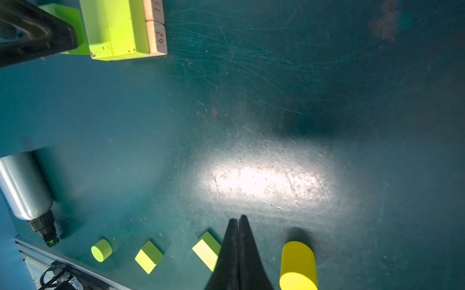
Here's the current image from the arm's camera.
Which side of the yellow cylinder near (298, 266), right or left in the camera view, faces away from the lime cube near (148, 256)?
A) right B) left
A

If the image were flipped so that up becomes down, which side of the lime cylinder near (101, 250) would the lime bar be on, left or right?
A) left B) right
B

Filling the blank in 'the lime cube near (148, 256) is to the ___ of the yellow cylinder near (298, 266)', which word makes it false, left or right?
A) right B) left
A

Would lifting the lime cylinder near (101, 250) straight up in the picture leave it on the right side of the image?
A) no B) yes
A

